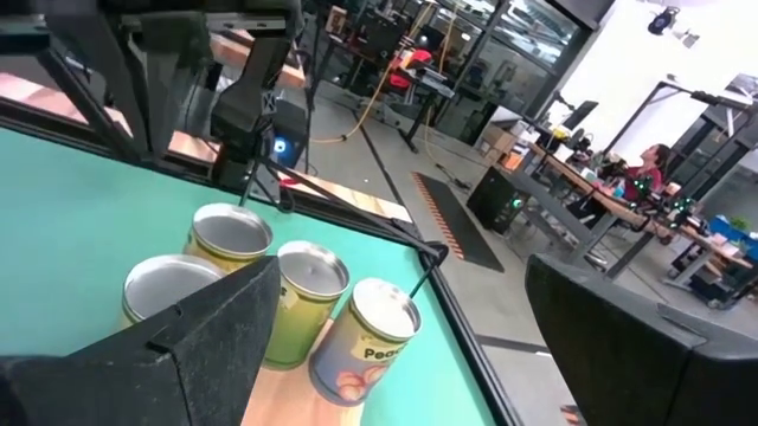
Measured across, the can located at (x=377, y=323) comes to 5.9 cm.
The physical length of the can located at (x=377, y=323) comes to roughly 11.9 cm.
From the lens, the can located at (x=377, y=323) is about 31.6 cm away.
